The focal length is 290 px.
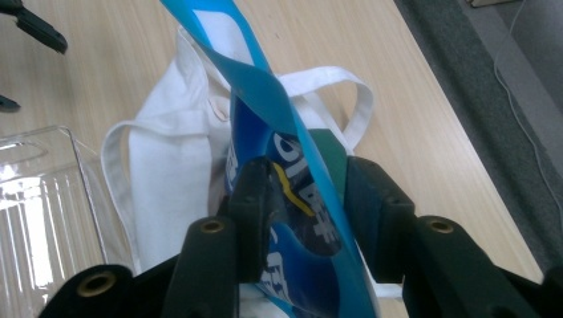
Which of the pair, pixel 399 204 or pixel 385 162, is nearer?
pixel 399 204

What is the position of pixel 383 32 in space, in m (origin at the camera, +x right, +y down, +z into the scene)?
(0.148, -0.184, 0.417)

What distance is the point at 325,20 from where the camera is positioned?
0.41 meters

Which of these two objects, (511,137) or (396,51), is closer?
(396,51)

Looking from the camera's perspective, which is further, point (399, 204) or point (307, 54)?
point (307, 54)

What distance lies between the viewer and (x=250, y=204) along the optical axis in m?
0.07

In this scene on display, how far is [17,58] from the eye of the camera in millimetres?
324

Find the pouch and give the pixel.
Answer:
[292, 199]

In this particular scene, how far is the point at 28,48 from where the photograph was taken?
0.33 m

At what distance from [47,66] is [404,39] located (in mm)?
461

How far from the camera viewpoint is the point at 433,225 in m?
0.07

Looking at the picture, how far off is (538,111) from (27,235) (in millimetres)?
1616

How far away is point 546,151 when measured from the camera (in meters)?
1.13

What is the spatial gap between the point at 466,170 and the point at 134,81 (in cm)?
42.4

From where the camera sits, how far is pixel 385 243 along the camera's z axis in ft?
0.24

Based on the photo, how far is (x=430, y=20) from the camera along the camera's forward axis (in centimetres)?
125.2

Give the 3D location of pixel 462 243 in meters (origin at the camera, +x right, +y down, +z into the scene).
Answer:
(0.039, 0.018, 0.061)

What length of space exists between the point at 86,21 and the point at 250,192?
0.40 meters
